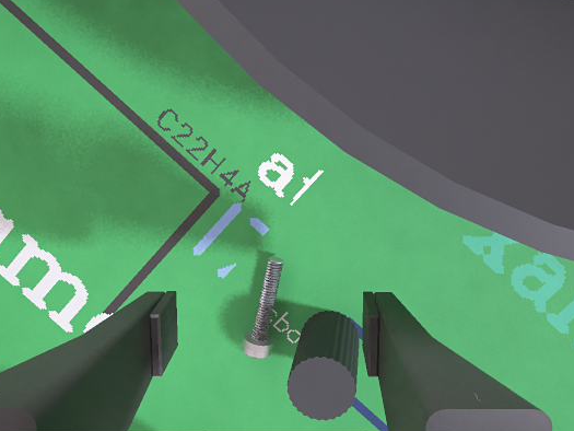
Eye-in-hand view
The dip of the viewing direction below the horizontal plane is 74°.
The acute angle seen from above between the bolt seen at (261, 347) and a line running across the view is 78°.
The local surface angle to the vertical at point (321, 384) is 90°.
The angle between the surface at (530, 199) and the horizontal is 65°.
